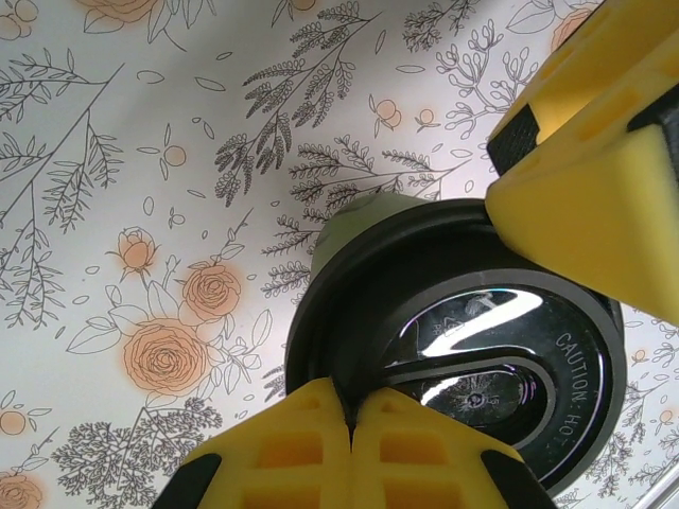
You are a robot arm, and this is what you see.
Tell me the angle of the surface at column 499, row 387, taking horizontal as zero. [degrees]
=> 12
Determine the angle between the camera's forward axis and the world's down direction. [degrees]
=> 16
